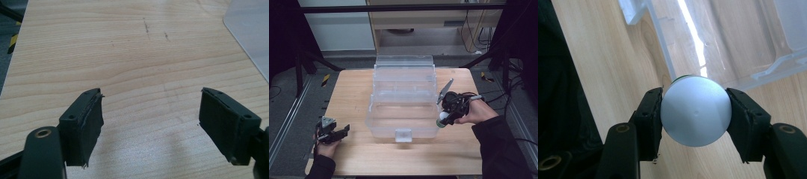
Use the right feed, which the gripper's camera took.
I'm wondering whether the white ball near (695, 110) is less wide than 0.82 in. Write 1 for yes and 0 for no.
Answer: 0
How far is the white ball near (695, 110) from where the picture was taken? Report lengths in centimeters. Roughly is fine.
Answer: 9 cm
